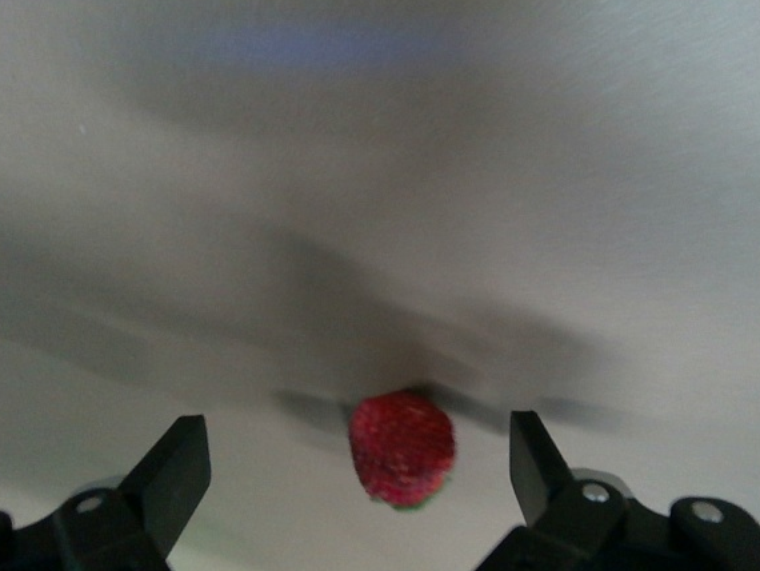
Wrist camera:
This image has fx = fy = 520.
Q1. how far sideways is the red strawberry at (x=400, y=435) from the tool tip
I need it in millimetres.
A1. right: 13 mm

